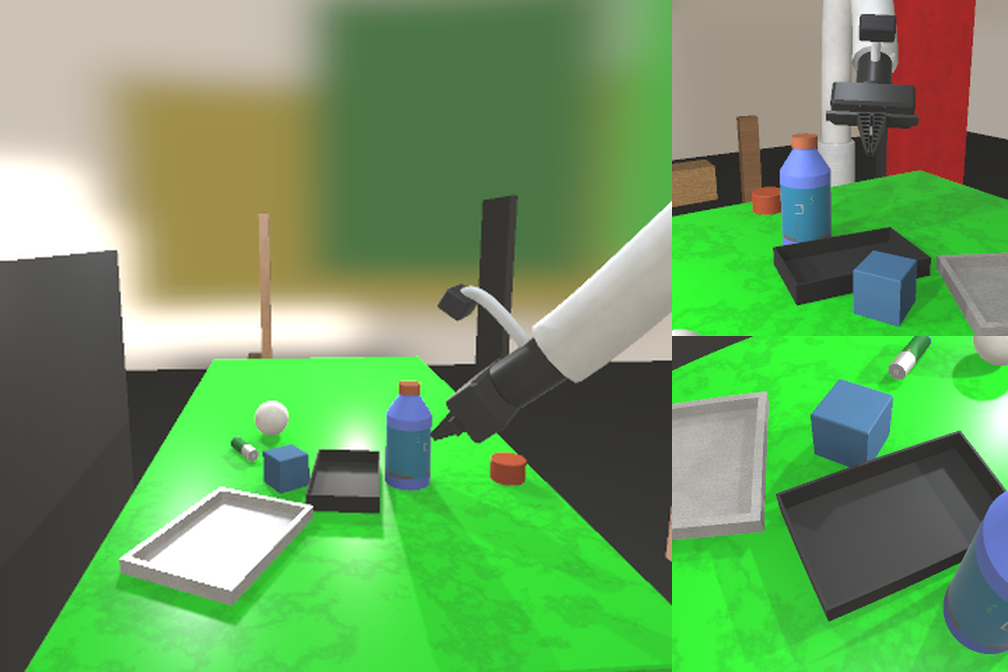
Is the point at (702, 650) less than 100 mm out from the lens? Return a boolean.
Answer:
False
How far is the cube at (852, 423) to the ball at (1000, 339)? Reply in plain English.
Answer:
Roughly 185 mm in a straight line.
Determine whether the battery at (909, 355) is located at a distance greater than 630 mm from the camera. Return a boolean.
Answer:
False
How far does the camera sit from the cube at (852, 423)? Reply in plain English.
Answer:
Close to 278 mm.
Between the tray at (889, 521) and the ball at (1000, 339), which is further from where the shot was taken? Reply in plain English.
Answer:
The ball.
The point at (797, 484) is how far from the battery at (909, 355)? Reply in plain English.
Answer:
About 168 mm, straight-line.
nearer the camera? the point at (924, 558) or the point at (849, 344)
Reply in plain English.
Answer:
The point at (924, 558) is closer.
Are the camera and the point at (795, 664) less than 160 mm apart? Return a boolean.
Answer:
False
